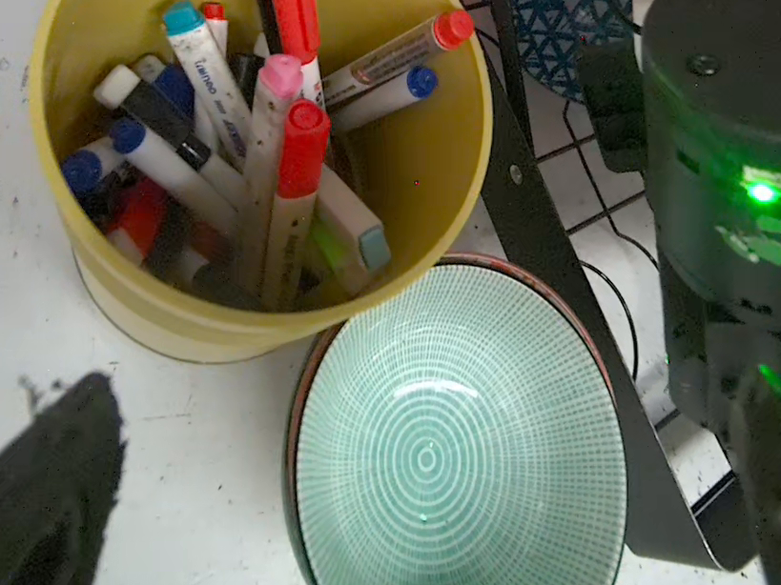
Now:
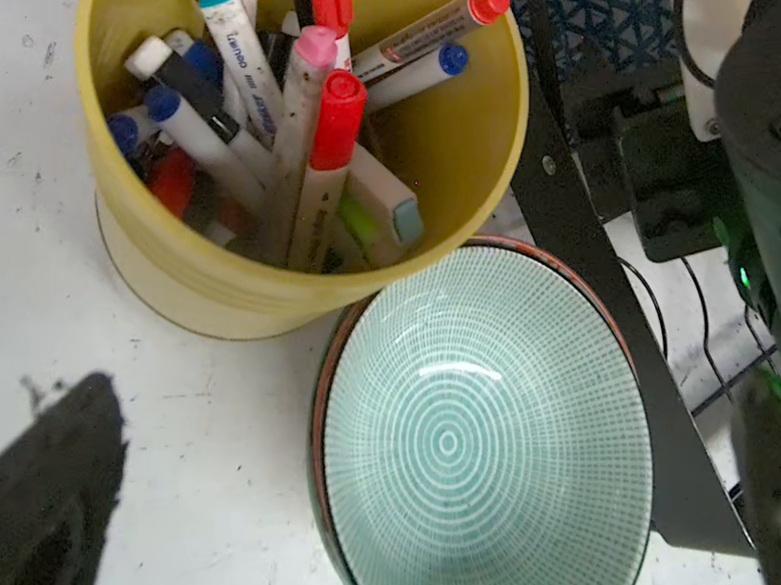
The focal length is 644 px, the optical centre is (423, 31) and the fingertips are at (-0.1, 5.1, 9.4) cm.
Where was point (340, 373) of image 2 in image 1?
[314, 397]
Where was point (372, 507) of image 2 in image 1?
[349, 527]
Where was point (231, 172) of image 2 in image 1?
[202, 198]
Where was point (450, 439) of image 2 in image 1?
[429, 456]
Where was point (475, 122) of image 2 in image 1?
[442, 143]
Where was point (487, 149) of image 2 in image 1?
[455, 168]
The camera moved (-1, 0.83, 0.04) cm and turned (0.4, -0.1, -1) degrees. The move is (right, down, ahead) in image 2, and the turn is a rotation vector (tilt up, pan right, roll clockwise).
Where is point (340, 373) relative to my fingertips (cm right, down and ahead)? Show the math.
Same point in image 1: (314, 397)
Lens distortion: small
Without the rotation = (314, 397) rotated by (-0.4, 0.1, 1) degrees = (308, 401)
Parallax in x = 308 - 340 = -32 px
Pixels from centre = 308 - 423 = -115 px
Depth = (focal length * move right - pixels from centre * move ahead) / parallax = (644 * (-1) - (-115) * 0.04) / (-32) = (-644 - (-4.6)) / (-32) = -639.4 / (-32) = 20.0 cm
Right of the camera: about -2.6 cm
Down from the camera: about 9.9 cm
Offset = (right, down, depth) - fingertips = (-2.6, 9.9, 20.0) - (-0.1, 5.1, 9.4) = (-2.5, 4.8, 10.6) cm
Is that point where the fingertips would close? no
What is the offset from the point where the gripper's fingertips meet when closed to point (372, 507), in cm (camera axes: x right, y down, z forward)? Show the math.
Same point in image 1: (349, 527)
Lens distortion: small
Without the rotation = (349, 527) rotated by (-0.4, 0.1, 1) degrees = (341, 533)
Parallax in x = 341 - 372 = -31 px
Pixels from centre = 341 - 423 = -82 px
Depth = (focal length * move right - pixels from centre * move ahead) / parallax = (644 * (-1) - (-82) * 0.04) / (-31) = (-644 - (-3.28)) / (-31) = -640.72 / (-31) = 20.7 cm
Right of the camera: about -1.6 cm
Down from the camera: about 14.3 cm
Offset = (right, down, depth) - fingertips = (-1.6, 14.3, 20.7) - (-0.1, 5.1, 9.4) = (-1.5, 9.2, 11.3) cm
Is that point where the fingertips would close? no
